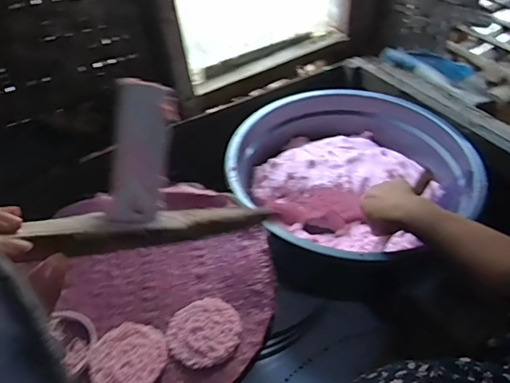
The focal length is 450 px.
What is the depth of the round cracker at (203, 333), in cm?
50.0
